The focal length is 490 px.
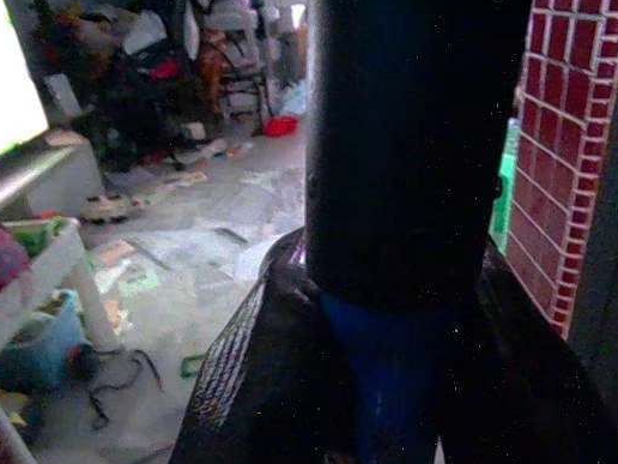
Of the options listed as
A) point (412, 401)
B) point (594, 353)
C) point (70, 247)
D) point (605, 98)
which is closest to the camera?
point (412, 401)

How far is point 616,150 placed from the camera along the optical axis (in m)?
0.472

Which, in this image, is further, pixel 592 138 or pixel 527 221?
pixel 527 221

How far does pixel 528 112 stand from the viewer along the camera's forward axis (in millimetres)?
617

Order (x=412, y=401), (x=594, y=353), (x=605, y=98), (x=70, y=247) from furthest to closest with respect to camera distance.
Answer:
(x=70, y=247) > (x=594, y=353) > (x=605, y=98) > (x=412, y=401)

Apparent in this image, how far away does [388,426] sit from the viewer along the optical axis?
0.237 ft

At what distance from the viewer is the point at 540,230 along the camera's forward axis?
0.622m

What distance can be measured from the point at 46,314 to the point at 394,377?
1420mm

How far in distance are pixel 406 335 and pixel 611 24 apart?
1.691 feet

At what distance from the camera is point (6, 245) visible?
1004 millimetres

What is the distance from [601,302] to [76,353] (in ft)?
4.029

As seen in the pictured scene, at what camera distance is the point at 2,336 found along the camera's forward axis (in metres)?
0.966

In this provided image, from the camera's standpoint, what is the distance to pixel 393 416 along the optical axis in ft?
0.233

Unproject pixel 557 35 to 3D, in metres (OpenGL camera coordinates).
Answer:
(0.283, 0.224, -0.535)

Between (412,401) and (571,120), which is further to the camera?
(571,120)

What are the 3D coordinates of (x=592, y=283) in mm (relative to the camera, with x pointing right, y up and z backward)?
(328, -60, -551)

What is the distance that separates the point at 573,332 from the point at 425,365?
0.617 metres

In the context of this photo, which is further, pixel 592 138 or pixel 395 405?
pixel 592 138

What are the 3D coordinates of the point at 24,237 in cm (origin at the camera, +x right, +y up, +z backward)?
(-66.4, -1.3, -116.3)

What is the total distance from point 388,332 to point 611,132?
0.507m

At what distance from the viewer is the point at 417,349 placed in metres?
0.065

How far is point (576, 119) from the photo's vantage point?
1.694ft
